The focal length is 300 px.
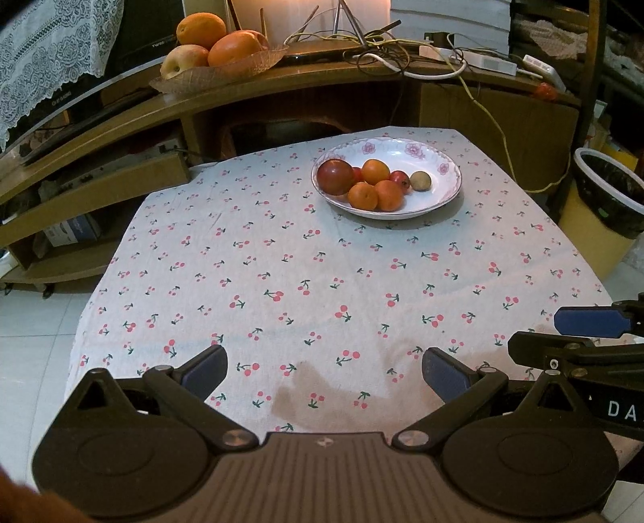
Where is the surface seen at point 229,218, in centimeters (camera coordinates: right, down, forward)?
(-12.1, -7.7, 36.5)

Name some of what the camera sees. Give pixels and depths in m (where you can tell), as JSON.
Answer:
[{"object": "black liner", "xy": [608, 201]}, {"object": "cherry-print tablecloth", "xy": [306, 282], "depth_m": 0.287}, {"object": "small tan fruit", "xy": [421, 181], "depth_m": 0.338}, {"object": "dark red apple", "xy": [335, 177], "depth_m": 0.314}, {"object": "leaf-shaped tray", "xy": [219, 73], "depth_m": 0.345}, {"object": "white floral plate", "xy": [439, 189], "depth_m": 0.341}]

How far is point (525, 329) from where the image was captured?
0.221 metres

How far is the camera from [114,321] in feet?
0.878

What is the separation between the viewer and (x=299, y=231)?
0.336 m

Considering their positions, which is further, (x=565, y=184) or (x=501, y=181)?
(x=565, y=184)

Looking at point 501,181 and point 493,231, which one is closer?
point 493,231

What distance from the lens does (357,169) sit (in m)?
0.341

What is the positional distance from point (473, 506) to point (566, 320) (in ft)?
0.561

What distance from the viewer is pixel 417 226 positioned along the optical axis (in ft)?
1.043

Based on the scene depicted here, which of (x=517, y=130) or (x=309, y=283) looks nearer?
(x=309, y=283)

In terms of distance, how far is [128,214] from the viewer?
2.147ft

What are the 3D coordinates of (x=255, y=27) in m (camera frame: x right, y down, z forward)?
(-0.174, -0.641, 0.549)

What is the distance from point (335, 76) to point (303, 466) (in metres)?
0.498

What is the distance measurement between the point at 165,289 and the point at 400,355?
247 mm

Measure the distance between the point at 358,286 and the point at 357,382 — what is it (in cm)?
9.3

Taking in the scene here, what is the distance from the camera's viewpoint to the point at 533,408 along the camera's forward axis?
0.060 meters

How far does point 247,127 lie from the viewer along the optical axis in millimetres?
506
